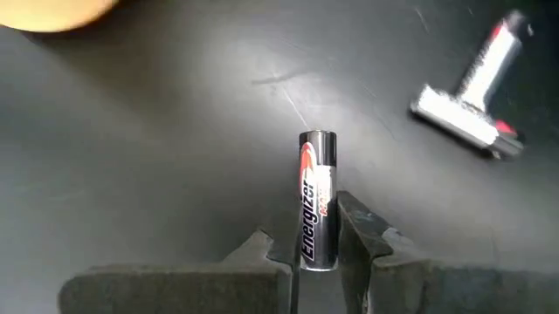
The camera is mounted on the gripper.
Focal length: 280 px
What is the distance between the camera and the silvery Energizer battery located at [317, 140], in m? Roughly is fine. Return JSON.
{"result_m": 0.09}
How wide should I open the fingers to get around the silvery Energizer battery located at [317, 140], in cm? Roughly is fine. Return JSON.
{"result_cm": 1}
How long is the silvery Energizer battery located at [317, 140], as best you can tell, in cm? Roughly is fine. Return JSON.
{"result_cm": 5}
